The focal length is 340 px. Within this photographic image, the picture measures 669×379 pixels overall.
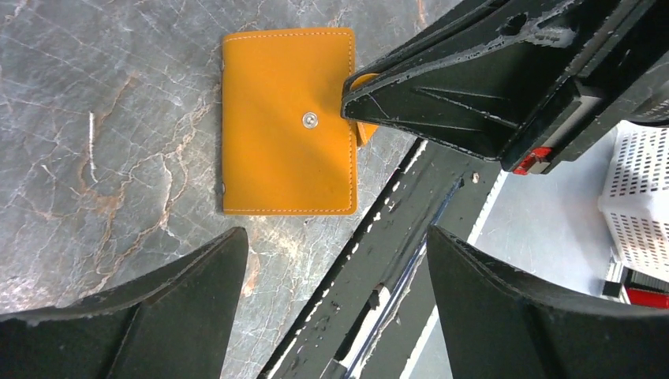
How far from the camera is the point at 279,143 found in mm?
188

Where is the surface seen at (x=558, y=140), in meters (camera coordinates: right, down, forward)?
(0.092, -0.021, 0.141)

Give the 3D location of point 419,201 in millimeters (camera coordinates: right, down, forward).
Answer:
(73, 10, 313)

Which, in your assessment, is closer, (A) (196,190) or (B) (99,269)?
(B) (99,269)

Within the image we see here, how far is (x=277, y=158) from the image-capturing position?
0.189 meters

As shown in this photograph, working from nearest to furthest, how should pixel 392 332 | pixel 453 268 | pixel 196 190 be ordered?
1. pixel 453 268
2. pixel 196 190
3. pixel 392 332

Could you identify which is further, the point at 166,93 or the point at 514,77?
the point at 166,93

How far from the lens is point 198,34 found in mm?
198

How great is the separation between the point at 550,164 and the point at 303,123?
0.397 feet

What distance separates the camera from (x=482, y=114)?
0.499 ft

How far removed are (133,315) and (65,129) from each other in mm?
141

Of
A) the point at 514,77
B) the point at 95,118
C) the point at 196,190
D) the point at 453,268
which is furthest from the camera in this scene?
the point at 196,190

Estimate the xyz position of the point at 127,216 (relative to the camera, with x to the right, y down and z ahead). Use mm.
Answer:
(-111, 14, 176)

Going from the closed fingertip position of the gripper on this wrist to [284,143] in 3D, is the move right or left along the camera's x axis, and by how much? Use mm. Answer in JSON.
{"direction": "left", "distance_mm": 28}

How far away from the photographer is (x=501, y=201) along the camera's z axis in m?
0.396

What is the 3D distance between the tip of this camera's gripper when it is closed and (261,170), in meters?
0.066

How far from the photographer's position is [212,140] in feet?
0.664

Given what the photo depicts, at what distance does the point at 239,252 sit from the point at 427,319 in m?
0.236

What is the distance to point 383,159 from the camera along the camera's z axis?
28.7 cm

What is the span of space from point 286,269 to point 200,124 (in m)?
0.108

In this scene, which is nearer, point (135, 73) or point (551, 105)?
point (551, 105)

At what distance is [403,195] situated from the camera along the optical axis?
30.1 centimetres

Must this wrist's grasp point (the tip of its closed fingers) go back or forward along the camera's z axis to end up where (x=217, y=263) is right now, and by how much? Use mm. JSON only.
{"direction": "back", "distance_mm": 38}

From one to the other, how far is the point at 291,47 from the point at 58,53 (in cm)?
11.1

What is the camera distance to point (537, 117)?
5.49 inches

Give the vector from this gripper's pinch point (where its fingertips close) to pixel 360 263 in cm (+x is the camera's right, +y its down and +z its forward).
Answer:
(1.9, 3.9, 12.3)

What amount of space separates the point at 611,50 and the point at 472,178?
251mm
